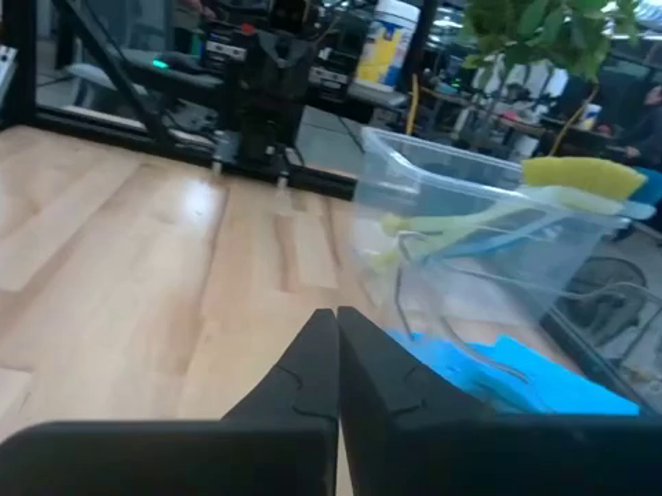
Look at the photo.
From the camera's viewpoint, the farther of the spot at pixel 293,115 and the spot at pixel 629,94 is the spot at pixel 629,94.
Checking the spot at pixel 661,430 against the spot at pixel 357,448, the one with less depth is the spot at pixel 661,430.
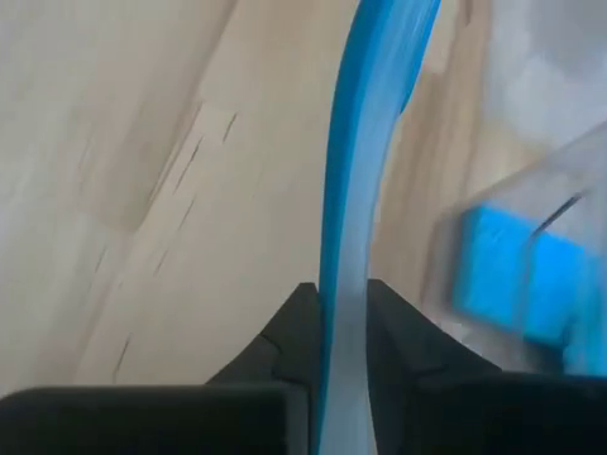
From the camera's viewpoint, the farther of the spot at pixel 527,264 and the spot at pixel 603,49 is the spot at pixel 603,49.
